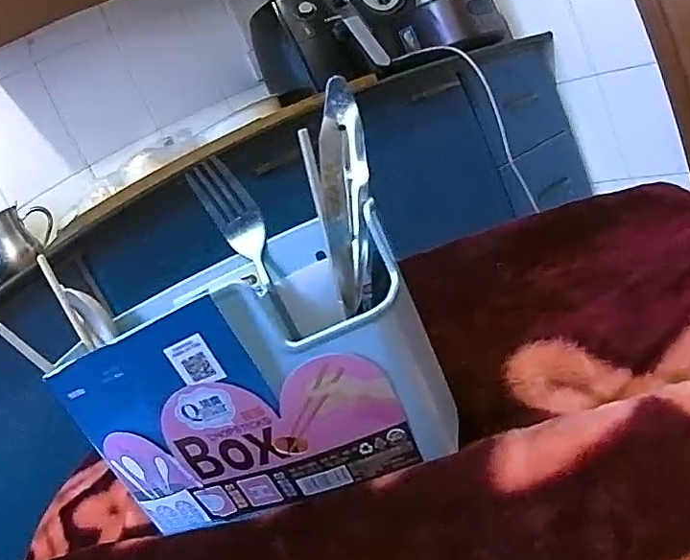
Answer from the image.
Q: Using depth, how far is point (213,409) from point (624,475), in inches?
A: Looks like 6.9 in.
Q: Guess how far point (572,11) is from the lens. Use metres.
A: Depth: 1.325 m.
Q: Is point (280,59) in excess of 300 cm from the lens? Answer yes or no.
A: No.
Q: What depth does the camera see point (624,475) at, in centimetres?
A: The camera is 18.5 cm from point (624,475).
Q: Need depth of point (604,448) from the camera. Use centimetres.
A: About 20.2 cm.
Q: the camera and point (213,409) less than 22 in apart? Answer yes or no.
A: Yes.
